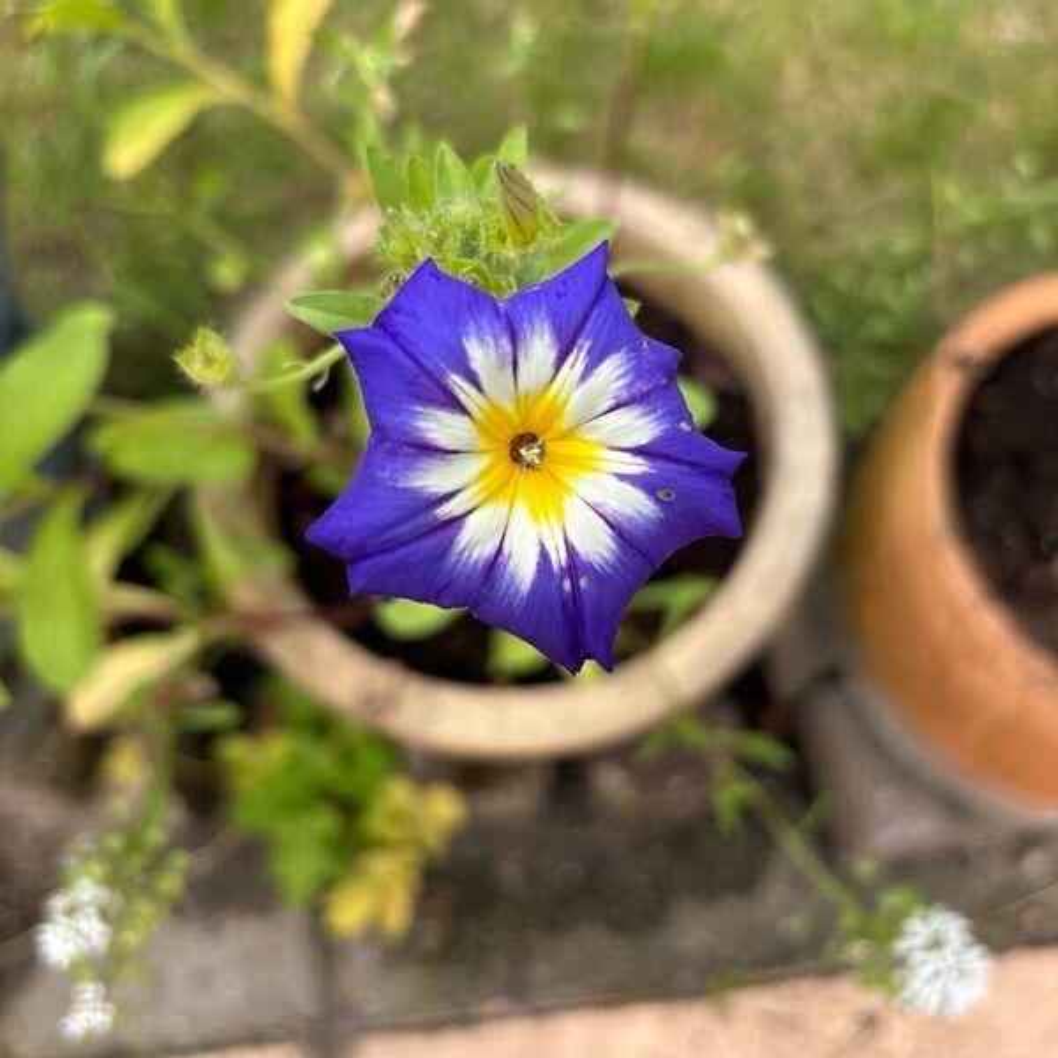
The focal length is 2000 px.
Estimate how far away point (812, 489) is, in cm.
68.6
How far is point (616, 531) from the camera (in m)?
0.510
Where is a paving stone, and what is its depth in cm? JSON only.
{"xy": [575, 921], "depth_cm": 80.9}
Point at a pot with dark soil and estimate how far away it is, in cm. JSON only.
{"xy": [651, 663], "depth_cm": 67.5}
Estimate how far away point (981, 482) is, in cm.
70.6
